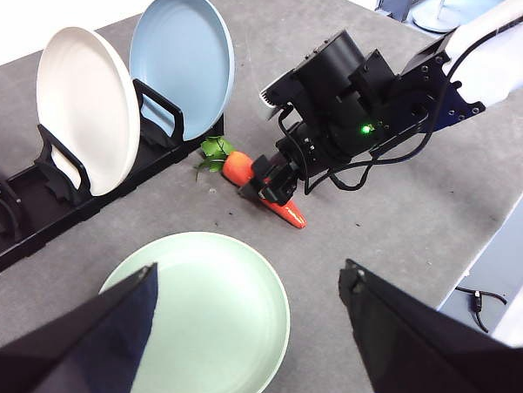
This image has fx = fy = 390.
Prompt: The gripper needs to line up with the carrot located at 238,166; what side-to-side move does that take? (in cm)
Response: left 1.7

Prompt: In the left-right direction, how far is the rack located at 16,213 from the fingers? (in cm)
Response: left 27.5

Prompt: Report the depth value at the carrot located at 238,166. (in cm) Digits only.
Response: 51.9

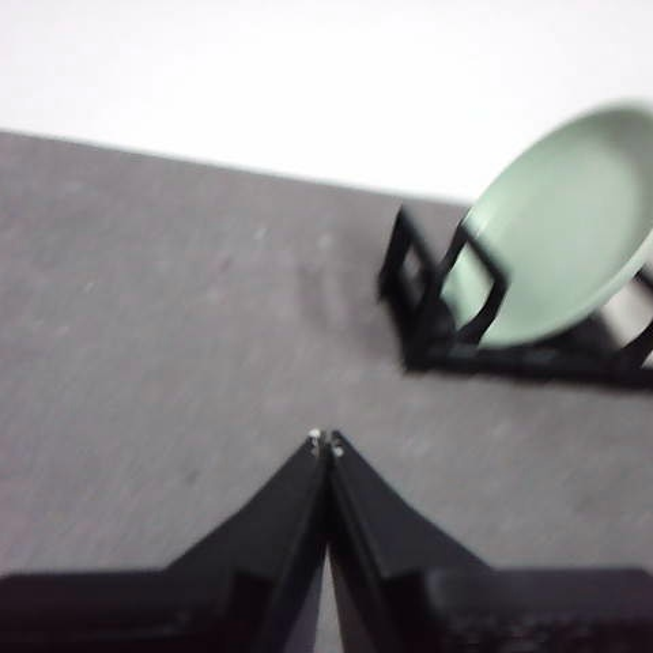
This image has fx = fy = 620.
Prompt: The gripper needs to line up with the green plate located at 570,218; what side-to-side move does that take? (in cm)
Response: right 18.3

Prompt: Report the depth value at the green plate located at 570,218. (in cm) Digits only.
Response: 46.3

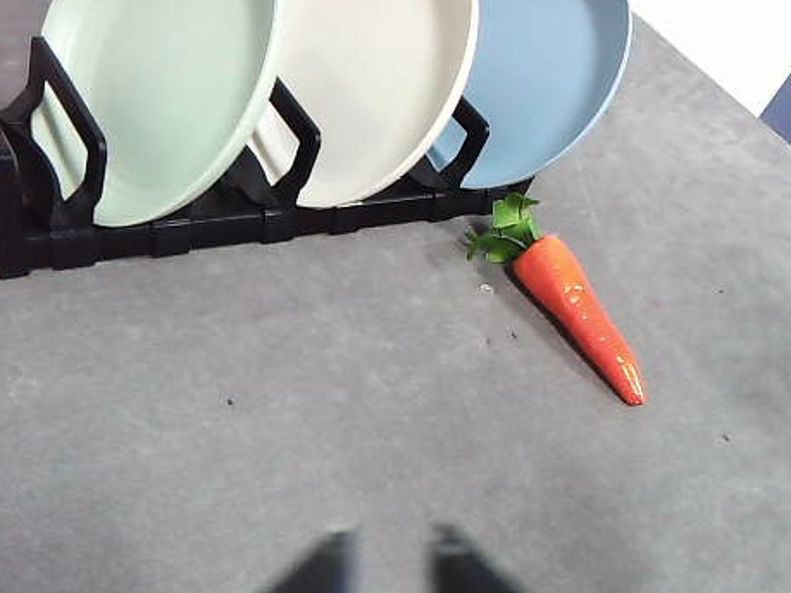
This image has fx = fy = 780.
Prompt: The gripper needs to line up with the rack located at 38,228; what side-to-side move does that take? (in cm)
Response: left 19.1

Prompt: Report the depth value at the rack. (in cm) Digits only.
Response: 42.4

